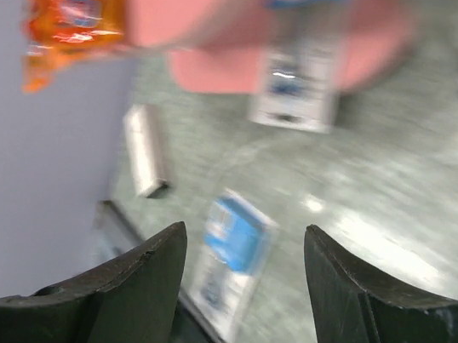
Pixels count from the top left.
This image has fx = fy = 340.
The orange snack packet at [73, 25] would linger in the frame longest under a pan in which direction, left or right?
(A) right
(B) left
B

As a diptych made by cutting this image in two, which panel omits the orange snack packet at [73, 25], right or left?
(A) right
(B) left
A

